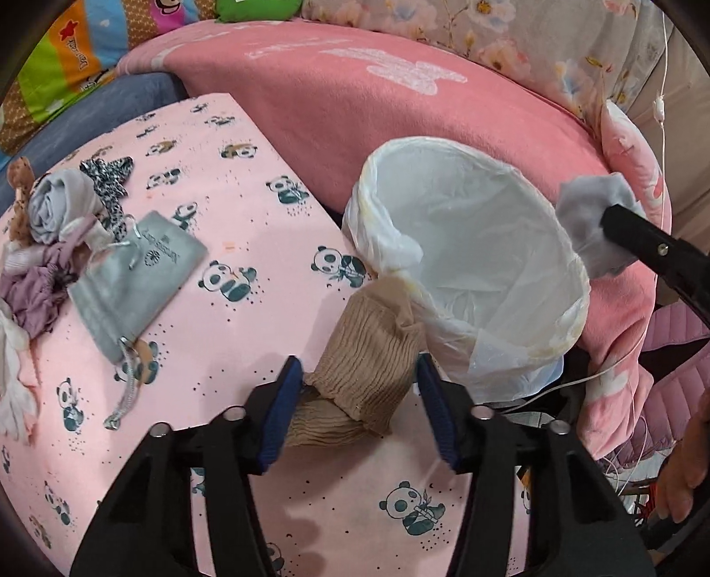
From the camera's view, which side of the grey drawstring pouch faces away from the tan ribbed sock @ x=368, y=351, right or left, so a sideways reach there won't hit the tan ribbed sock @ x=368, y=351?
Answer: left
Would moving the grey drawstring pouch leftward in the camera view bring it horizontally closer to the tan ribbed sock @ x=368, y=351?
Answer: no
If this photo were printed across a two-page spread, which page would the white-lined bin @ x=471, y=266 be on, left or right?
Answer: right
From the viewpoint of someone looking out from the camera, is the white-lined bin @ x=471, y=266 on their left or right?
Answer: right
